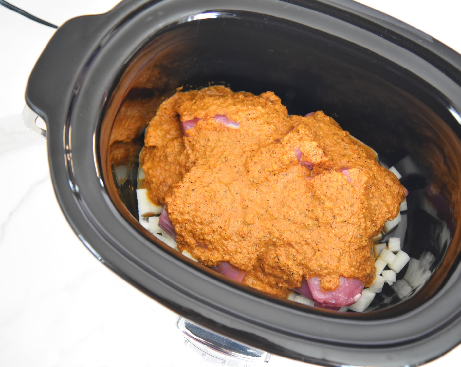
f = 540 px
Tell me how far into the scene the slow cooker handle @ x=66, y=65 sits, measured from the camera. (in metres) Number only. 0.403
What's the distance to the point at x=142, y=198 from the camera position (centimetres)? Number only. 50.4
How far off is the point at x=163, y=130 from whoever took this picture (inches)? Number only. 19.8
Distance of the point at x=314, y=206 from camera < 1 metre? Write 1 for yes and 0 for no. 1
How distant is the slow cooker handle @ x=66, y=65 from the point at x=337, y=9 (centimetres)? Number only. 21.7
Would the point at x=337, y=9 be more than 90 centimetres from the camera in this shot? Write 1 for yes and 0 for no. 0
